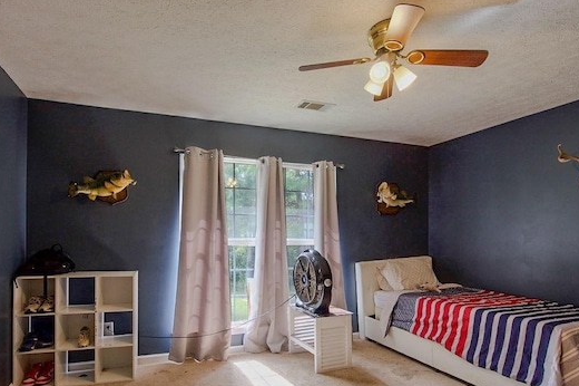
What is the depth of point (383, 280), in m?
3.98
